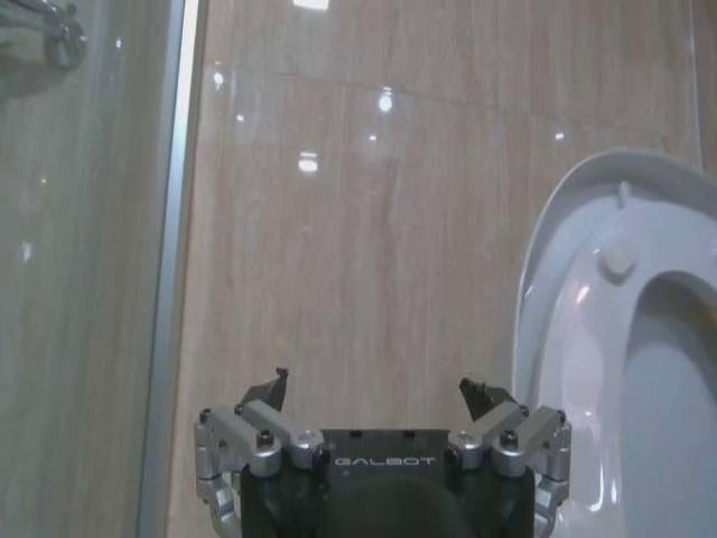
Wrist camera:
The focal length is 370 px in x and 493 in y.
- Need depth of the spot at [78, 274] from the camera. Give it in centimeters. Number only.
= 54
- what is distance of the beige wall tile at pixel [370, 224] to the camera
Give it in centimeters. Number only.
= 68
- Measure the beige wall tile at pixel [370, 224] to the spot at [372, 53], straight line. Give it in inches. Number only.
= 10
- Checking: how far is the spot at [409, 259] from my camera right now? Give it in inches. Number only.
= 27
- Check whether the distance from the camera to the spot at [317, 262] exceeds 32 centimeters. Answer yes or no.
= Yes
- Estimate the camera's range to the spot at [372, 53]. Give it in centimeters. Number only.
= 72
